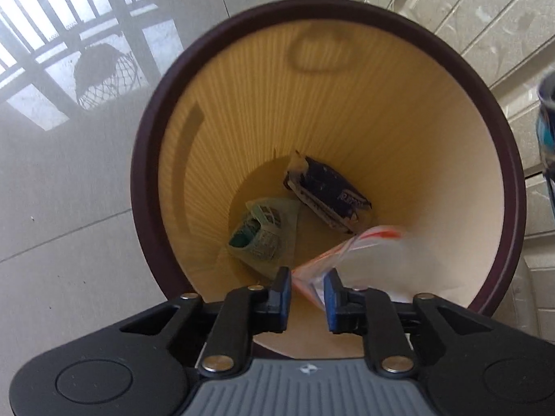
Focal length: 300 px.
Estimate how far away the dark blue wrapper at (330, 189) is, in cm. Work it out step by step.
Actual span ≈ 6.1 cm
Endpoints: (312, 211), (343, 176)
Span in pixels = √((343 − 312)² + (211 − 176)²) = 47 px
Distance = focal length × actual span / span in pixels = 300 × 6.1 / 47 = 38.9 cm
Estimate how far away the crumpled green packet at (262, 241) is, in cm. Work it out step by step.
Actual span ≈ 9.5 cm
Endpoints: (258, 272), (268, 197)
Span in pixels = √((268 − 258)² + (272 − 197)²) = 76 px
Distance = focal length × actual span / span in pixels = 300 × 9.5 / 76 = 37.5 cm
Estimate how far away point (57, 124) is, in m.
0.38
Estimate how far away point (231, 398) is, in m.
0.05
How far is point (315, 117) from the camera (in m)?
0.32
